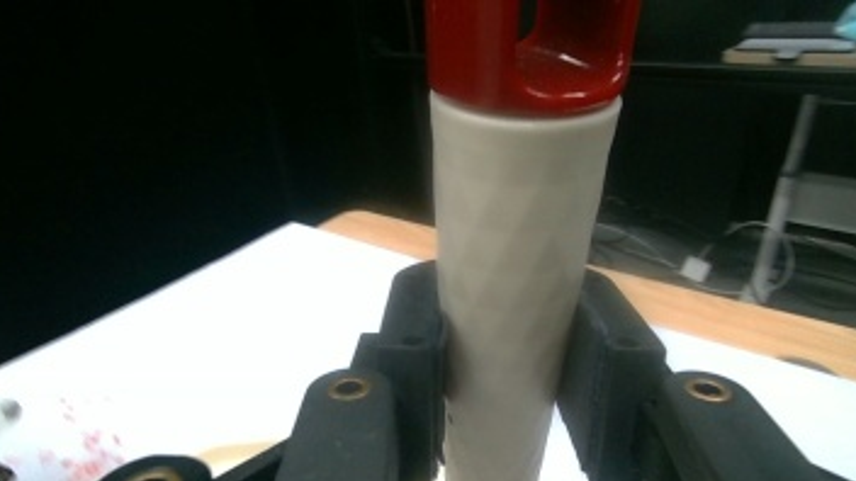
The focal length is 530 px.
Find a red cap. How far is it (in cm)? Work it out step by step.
Location: (553, 74)
Endpoints: (429, 58), (628, 58)
Apparent size = 628 - 429 = 199 px
Actual size: about 2.5 cm
Depth = focal length * actual size / apparent size = 530 * 2.5 / 199 = 6.7 cm
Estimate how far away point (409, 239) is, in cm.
61.3
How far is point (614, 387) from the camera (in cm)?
7.7
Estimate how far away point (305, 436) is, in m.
0.063
